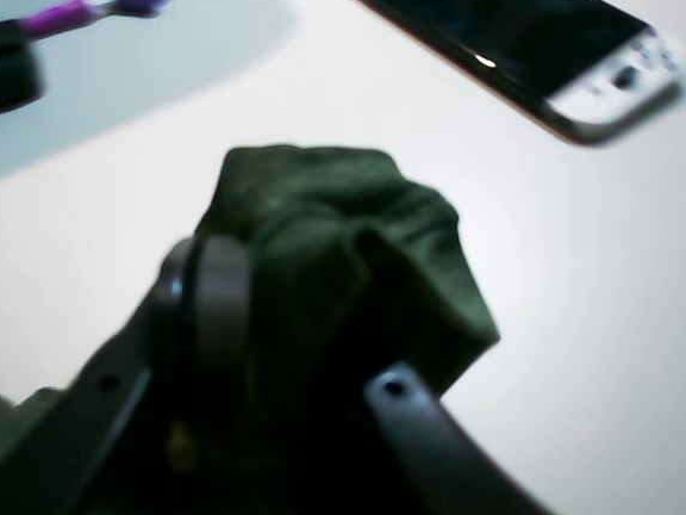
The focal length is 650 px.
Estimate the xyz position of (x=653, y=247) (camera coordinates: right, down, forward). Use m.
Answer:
(0.180, -0.004, 0.418)

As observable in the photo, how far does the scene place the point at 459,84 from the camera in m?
0.50

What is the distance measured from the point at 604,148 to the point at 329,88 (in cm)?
18.9

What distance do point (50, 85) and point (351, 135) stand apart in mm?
224

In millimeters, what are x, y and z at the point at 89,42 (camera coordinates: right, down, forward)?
(-198, -167, 502)

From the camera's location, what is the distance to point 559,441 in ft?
1.08

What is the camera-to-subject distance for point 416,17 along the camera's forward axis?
0.52m

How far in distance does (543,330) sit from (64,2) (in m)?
0.43

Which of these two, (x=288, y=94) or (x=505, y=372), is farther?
(x=288, y=94)

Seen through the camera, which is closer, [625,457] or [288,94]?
[625,457]

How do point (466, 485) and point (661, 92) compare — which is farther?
point (661, 92)

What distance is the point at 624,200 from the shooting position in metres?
0.44

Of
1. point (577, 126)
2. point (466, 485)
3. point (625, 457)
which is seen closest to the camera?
point (466, 485)

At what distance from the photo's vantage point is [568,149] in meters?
0.47

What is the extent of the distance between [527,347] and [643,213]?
5.32 inches

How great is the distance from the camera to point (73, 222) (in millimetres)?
386

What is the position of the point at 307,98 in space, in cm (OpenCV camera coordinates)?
(-2.8, -11.2, 47.9)

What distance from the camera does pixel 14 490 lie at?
0.06 m

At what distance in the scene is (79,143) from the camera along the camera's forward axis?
0.43 meters

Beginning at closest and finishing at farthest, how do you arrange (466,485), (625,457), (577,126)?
(466,485), (625,457), (577,126)

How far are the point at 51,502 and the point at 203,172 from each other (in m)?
0.38

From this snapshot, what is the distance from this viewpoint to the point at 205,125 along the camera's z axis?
45.2 centimetres

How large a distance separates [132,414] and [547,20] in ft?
1.68
